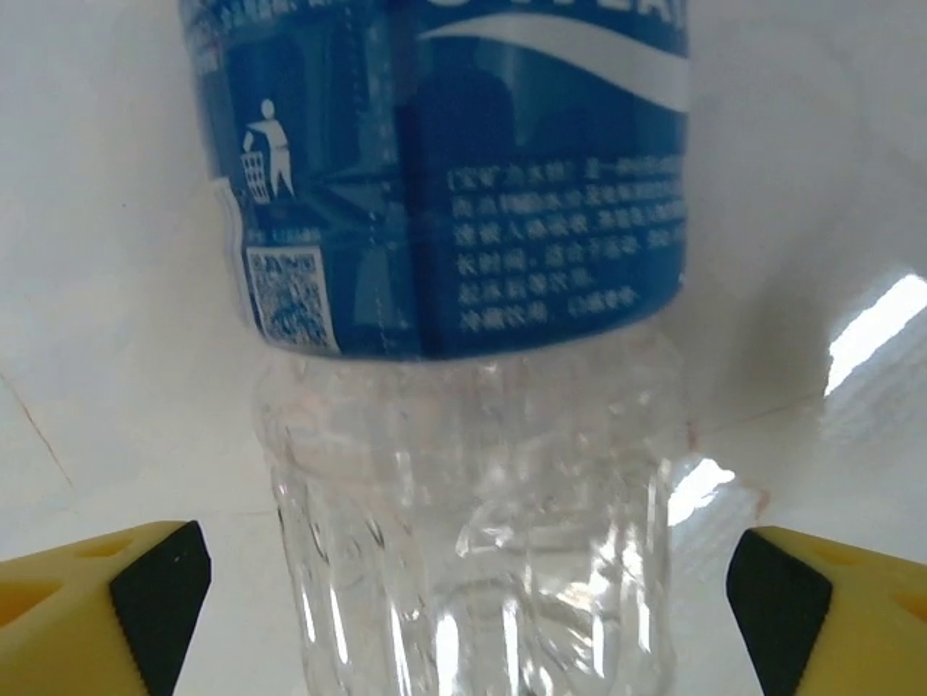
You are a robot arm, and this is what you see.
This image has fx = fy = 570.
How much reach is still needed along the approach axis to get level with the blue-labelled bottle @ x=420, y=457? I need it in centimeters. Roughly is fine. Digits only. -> 3
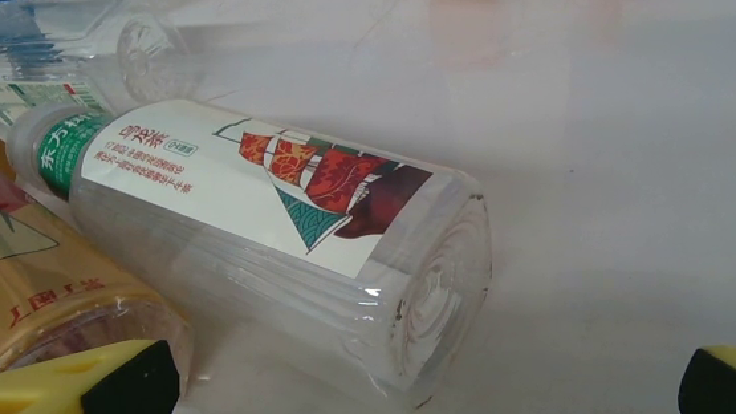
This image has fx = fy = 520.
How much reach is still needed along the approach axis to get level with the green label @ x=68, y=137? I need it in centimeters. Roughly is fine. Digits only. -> 11
